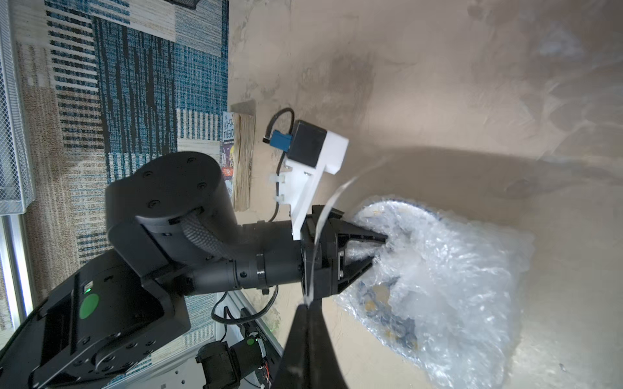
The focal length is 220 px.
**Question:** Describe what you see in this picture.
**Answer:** A black robot arm with a small camera mounted on it reaches its gripper toward an item covered in clear bubble wrap on a brownish-grey surface, with a patterned blue and beige rug off to the left.

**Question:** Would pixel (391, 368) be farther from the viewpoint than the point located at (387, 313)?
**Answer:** yes

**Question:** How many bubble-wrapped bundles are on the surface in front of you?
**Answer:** There is one bubble-wrapped bundle.

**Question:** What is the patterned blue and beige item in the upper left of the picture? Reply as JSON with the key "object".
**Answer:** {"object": "rug"}

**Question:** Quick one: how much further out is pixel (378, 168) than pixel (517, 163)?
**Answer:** Around 0.087 m deeper.

